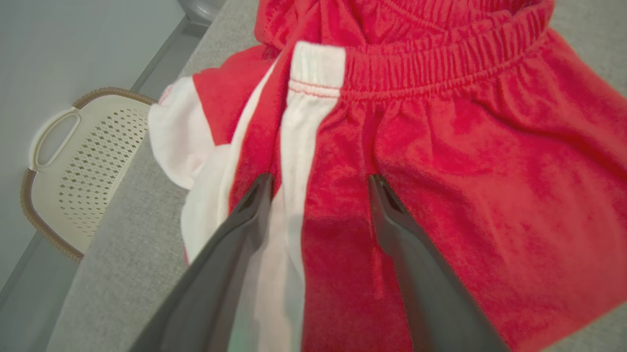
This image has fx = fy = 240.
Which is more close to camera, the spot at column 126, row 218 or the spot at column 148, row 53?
spot at column 126, row 218
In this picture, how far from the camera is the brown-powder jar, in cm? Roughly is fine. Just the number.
Brown-powder jar not visible
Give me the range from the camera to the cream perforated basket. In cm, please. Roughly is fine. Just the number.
44
